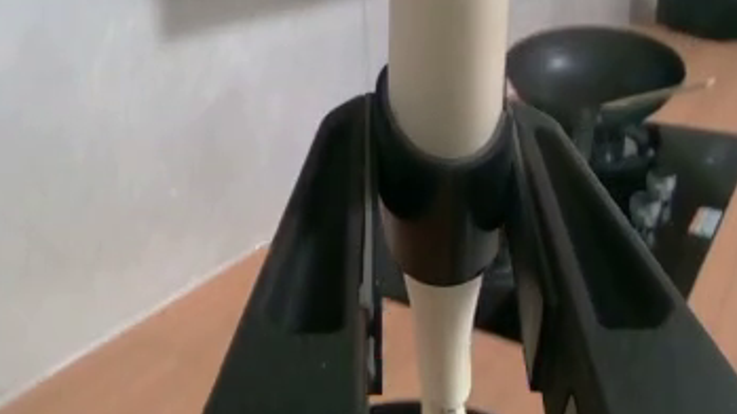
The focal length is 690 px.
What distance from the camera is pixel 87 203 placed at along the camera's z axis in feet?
2.376

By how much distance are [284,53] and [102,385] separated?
469 millimetres

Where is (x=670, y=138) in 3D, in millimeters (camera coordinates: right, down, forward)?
(502, -114, 1126)

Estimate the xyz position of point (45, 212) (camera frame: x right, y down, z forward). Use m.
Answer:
(-0.316, 0.004, 0.685)

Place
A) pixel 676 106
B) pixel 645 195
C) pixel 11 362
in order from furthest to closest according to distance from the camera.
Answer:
pixel 676 106
pixel 645 195
pixel 11 362

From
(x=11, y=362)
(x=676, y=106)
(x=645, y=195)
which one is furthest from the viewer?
(x=676, y=106)

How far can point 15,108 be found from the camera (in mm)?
633

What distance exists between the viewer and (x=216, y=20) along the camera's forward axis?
80.6 cm

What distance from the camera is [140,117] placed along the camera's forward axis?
751mm

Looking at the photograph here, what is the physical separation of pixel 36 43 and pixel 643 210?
700 mm

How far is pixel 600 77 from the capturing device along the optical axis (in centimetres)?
115.2

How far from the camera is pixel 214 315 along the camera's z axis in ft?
2.607

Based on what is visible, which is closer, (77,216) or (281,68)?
(77,216)

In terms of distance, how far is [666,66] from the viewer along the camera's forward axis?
1.060 metres

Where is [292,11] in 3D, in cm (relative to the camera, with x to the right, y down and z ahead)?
(-10.1, -26.2, 91.1)

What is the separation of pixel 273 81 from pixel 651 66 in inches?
24.41

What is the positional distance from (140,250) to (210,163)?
0.134 metres

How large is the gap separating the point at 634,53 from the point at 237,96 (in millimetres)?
678

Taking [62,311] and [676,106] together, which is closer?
[62,311]

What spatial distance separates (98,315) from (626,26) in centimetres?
159.1

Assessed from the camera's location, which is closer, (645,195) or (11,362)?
(11,362)

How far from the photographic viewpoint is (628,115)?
1006 millimetres

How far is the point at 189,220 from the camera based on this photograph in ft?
2.803
